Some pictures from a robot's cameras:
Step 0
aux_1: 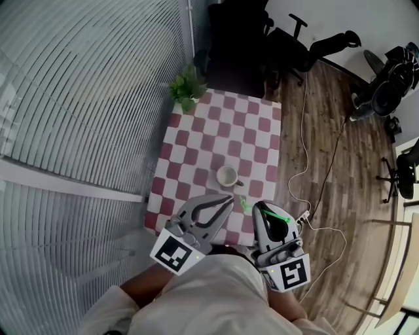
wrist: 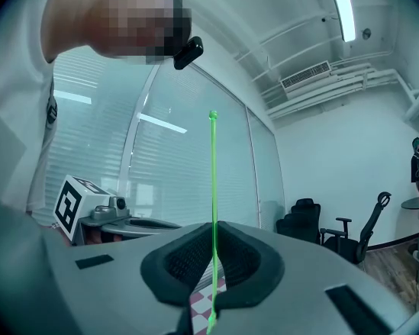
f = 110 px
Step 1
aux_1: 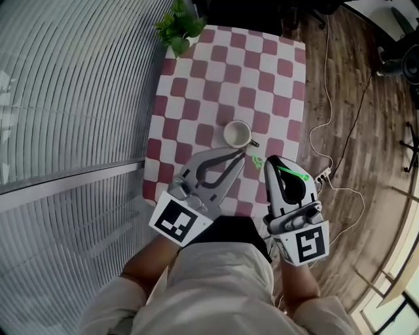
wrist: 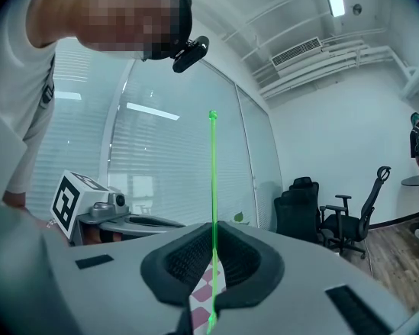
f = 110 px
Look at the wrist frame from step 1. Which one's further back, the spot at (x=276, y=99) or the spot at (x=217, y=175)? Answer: The spot at (x=276, y=99).
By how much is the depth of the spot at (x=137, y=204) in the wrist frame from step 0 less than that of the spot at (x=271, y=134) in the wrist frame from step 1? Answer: 1.36 metres.
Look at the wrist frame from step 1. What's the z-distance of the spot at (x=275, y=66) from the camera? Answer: 1.29 metres.
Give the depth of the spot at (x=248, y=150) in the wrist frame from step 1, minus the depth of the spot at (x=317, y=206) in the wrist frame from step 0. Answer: -0.26 metres.
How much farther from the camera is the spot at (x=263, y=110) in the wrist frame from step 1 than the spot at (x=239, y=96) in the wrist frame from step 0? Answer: 0.52 metres.
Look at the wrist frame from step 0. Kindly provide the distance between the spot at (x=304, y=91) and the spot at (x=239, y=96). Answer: 1.28 metres.
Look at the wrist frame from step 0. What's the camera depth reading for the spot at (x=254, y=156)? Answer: 1.18 metres.
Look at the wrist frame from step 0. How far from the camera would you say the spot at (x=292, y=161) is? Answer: 1.89 metres.
